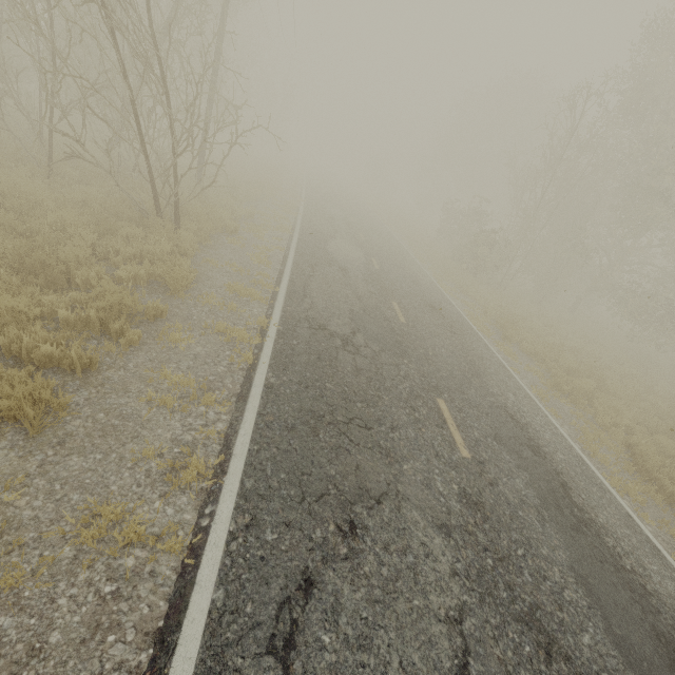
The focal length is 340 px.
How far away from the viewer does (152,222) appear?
8.34 metres

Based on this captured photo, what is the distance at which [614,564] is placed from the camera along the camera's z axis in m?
4.91

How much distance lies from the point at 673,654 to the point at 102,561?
6416 mm

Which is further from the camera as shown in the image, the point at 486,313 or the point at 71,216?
the point at 486,313

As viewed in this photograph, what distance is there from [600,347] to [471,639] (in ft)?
60.8

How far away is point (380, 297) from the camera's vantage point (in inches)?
438

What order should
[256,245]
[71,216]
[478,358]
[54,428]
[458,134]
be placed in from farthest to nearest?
[458,134], [256,245], [478,358], [71,216], [54,428]

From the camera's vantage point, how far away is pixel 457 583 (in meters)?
3.73

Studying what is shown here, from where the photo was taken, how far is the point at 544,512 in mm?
5270

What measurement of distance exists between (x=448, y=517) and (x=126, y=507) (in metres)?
3.81

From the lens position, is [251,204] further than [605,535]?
Yes

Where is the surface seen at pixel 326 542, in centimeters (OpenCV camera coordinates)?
(-12, 221, 363)

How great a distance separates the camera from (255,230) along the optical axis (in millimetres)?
13141

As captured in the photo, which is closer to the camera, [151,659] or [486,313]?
[151,659]

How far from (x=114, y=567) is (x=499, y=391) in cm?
822

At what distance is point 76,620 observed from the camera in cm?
261

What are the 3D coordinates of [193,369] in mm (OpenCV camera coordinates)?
(-2321, 519, 5441)

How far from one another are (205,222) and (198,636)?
10.3 meters

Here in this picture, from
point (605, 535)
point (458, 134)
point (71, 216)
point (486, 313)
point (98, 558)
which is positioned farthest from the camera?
point (458, 134)

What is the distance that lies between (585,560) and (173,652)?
5256 mm

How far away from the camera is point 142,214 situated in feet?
29.8
